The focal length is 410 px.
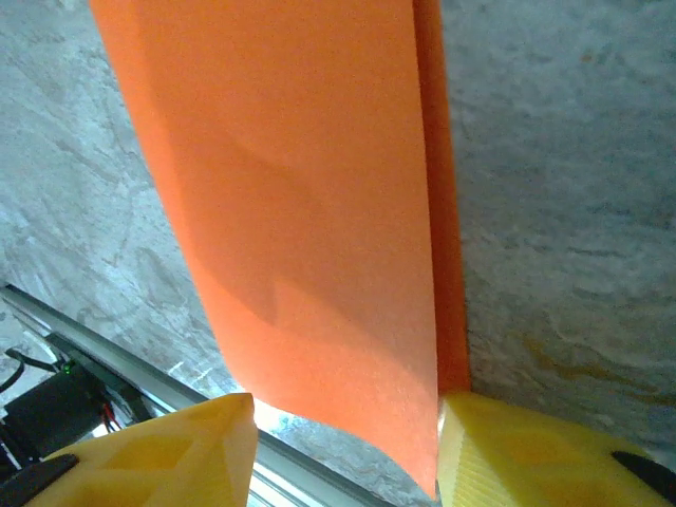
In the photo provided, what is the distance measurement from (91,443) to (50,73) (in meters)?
0.134

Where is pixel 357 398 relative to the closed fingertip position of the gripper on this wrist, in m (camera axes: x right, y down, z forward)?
(0.004, 0.006, 0.023)

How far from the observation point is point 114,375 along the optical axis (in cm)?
33.6

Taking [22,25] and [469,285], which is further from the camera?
[22,25]

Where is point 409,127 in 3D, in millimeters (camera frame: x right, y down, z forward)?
(12, -21, 68)

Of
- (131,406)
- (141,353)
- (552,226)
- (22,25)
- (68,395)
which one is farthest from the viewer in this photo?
(68,395)

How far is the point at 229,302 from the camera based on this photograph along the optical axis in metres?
0.137

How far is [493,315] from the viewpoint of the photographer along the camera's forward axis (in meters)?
0.077

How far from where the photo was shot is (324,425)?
0.469 ft

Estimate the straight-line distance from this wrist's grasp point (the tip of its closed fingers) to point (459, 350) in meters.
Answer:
0.030

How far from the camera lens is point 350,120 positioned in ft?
0.246

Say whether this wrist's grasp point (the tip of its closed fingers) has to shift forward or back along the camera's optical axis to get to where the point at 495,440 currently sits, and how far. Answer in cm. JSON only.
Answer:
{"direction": "back", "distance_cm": 2.6}

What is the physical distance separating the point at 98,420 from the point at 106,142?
32.0 cm

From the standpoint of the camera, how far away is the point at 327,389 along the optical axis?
0.408ft

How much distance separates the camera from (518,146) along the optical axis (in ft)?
0.197

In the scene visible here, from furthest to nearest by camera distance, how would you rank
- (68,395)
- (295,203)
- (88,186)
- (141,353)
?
(68,395), (141,353), (88,186), (295,203)

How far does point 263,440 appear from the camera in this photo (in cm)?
19.0

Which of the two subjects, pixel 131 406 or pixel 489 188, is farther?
pixel 131 406

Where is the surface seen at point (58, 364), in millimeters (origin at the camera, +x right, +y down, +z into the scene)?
(-285, 113, 415)

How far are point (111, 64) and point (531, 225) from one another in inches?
4.69

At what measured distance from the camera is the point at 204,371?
0.632 feet

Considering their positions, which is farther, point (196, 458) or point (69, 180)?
point (69, 180)

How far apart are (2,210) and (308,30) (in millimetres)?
335

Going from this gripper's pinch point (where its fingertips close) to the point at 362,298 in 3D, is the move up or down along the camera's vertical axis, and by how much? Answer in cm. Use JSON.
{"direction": "up", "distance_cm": 2.5}

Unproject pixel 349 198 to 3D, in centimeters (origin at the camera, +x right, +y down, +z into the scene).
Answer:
(0.2, -1.1, 8.4)

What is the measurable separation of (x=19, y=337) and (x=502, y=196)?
73.1 centimetres

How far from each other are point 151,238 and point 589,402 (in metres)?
0.148
